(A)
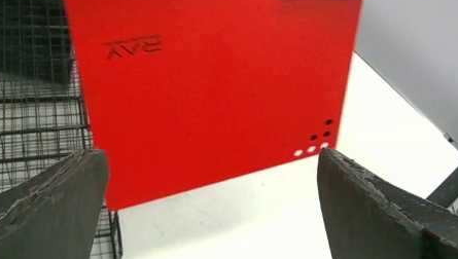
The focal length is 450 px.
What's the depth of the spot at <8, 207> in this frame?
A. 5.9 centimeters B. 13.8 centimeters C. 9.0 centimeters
C.
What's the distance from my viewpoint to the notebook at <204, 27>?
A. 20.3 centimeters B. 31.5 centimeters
B.
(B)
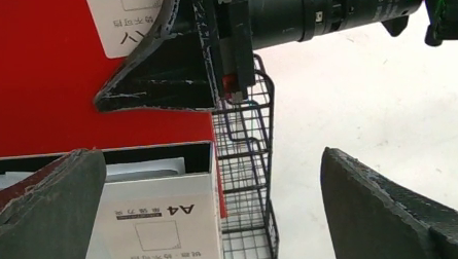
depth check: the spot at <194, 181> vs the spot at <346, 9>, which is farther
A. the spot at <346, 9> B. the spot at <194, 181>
A.
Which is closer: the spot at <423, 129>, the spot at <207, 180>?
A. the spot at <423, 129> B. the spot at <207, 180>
B.
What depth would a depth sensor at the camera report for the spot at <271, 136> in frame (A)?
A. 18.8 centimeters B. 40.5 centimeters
B.
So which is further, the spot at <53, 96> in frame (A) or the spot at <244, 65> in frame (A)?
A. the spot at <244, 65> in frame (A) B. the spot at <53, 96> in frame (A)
B.
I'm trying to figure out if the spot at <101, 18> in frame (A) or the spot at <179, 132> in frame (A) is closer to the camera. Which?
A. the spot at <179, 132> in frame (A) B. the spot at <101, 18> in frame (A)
B.
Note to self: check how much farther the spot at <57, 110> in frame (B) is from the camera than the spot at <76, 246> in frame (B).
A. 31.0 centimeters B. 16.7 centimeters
B.
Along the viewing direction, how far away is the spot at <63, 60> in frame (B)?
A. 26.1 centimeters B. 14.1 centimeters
A.
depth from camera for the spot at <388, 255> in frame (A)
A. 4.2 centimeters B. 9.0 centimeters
B.
